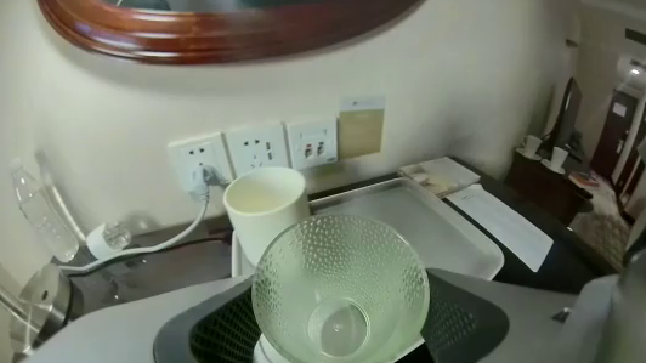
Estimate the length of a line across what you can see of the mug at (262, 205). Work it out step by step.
Physical span ≈ 9.0 cm
Endpoints: (233, 232), (300, 172)
Span in the image = √((300 − 233)² + (232 − 172)²) = 90 px
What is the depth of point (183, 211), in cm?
27.5
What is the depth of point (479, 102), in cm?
46.1
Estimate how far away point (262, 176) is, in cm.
19.9
